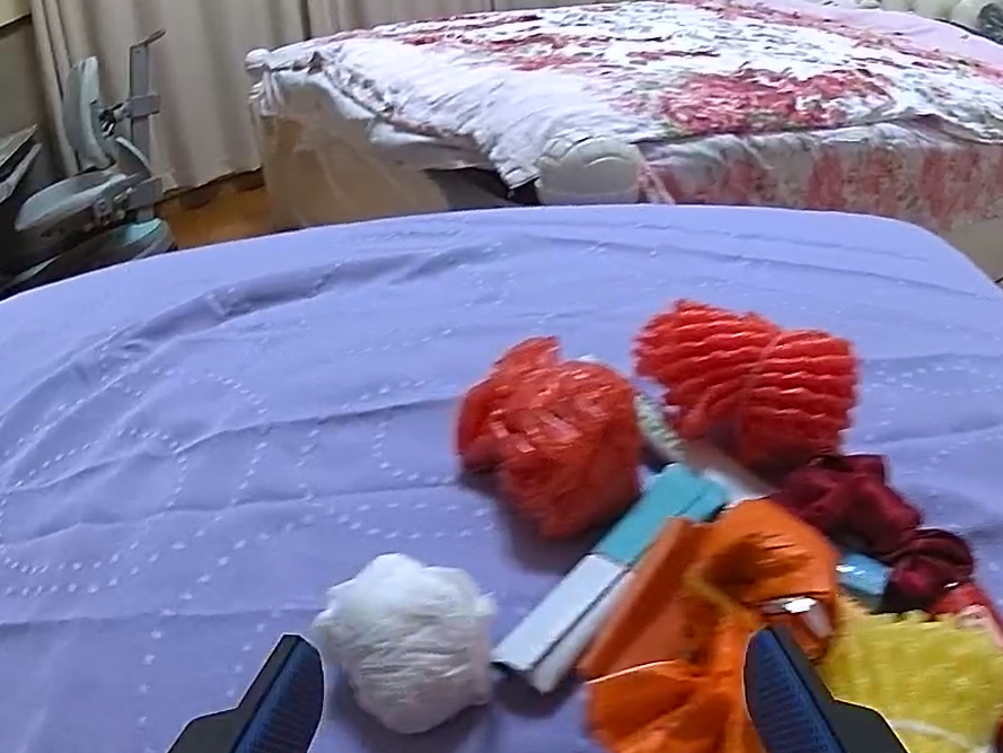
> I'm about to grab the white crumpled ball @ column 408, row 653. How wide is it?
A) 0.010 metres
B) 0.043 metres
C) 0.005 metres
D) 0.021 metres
B
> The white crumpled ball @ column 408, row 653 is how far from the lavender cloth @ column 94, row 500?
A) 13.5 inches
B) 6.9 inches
B
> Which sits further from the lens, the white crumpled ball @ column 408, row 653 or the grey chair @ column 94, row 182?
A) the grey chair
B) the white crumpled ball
A
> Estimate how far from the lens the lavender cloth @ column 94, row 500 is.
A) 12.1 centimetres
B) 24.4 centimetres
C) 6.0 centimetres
B
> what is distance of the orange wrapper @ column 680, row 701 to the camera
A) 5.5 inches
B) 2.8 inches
A
